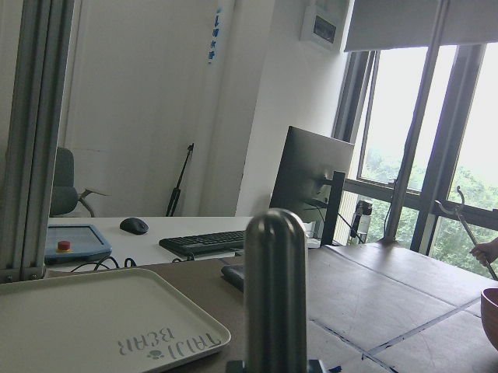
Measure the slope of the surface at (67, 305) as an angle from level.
1 deg.

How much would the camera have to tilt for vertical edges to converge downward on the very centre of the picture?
82 deg.

